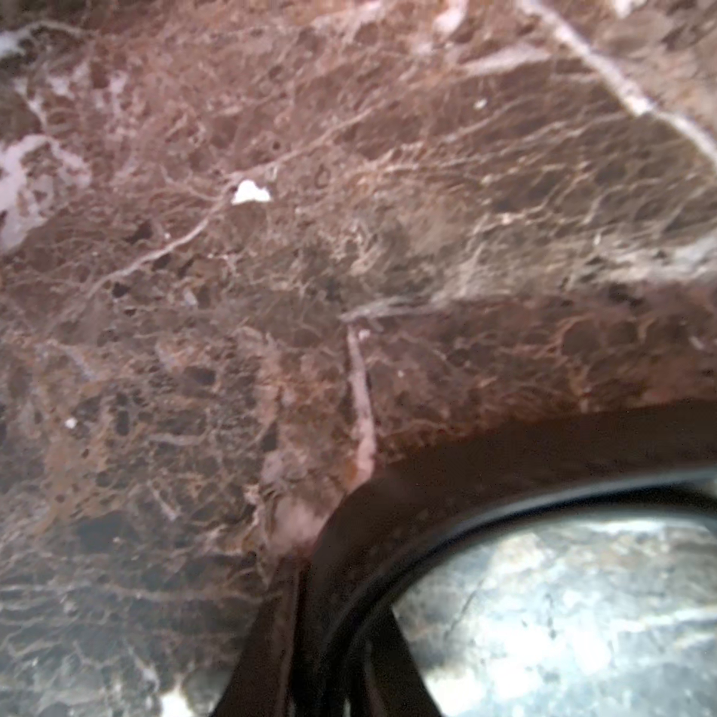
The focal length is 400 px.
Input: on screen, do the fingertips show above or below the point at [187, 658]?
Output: Above
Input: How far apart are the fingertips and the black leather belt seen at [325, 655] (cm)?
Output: About 3.0 centimetres
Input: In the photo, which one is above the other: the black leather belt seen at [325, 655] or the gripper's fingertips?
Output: The gripper's fingertips
